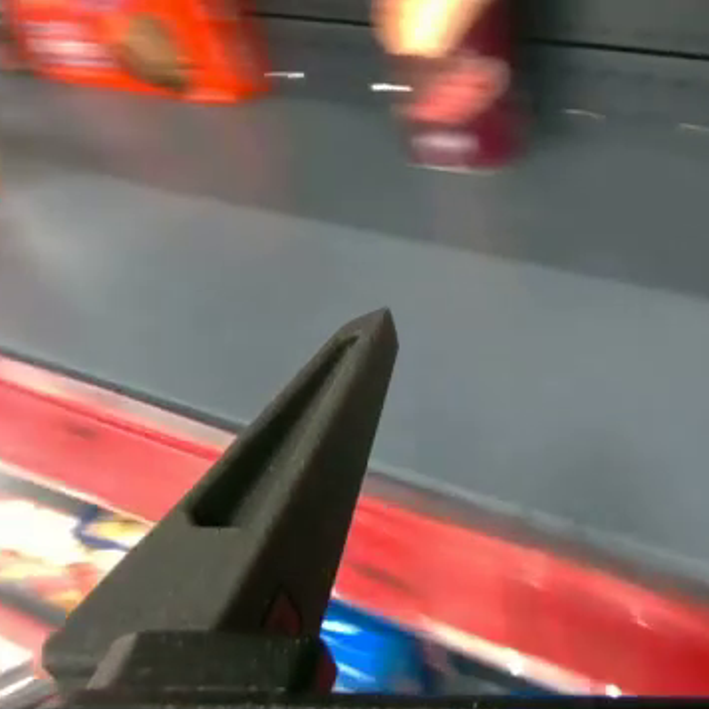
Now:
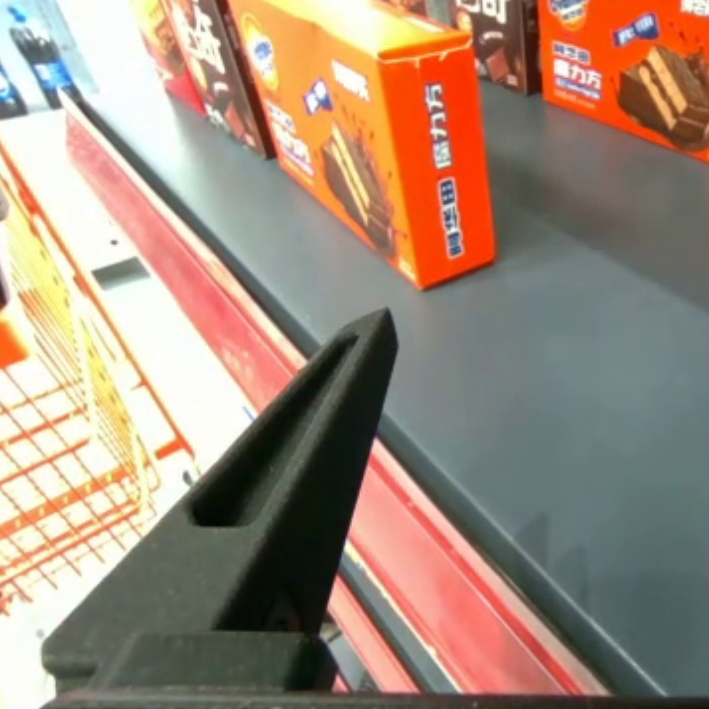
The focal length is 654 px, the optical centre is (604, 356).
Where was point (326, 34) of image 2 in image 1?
out of view
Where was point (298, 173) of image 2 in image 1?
out of view
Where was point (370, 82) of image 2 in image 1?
out of view
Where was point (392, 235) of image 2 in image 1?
out of view
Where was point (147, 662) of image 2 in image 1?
on the gripper
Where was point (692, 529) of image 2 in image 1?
[84, 340]
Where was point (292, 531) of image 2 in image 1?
on the gripper
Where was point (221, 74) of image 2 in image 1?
out of view
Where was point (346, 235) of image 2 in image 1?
out of view
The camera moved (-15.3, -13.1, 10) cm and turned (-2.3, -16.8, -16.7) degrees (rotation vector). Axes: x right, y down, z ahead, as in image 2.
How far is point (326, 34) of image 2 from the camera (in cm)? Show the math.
Same point in image 1: out of view, so can't triangulate
Depth ~ 27.4 cm
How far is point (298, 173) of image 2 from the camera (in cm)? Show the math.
Same point in image 1: out of view, so can't triangulate
Depth ~ 38.9 cm
